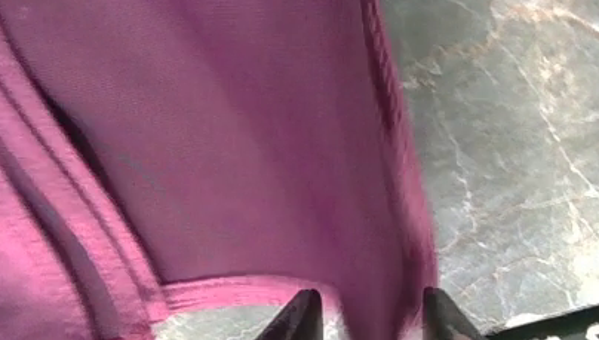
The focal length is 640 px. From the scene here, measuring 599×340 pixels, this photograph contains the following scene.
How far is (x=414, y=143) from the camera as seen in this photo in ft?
0.53

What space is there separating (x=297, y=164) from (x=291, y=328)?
53mm

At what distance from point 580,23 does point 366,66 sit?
50mm

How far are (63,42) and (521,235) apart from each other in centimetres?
12.5

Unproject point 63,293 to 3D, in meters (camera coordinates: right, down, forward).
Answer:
(-0.065, 0.034, 0.184)

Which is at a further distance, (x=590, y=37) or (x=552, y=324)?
(x=552, y=324)

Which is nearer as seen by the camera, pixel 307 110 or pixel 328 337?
pixel 307 110

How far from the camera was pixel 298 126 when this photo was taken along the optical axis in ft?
0.50

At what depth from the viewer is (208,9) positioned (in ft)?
0.47

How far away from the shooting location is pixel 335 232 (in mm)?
164

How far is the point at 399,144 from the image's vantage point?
159 millimetres

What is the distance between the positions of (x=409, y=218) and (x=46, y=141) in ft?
0.30

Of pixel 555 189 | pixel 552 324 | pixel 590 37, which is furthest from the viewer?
pixel 552 324

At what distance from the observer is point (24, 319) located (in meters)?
0.19

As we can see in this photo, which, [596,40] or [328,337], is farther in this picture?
[328,337]

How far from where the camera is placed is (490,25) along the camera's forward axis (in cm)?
14.6

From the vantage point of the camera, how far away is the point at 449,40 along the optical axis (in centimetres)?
14.8

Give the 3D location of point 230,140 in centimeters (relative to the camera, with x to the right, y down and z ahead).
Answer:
(-1.6, -0.7, 16.0)

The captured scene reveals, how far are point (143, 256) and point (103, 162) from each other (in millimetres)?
28

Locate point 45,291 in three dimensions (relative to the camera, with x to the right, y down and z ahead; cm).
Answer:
(-7.0, 3.4, 18.5)

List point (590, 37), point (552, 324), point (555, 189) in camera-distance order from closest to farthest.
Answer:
1. point (590, 37)
2. point (555, 189)
3. point (552, 324)

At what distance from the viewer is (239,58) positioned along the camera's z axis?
148 millimetres
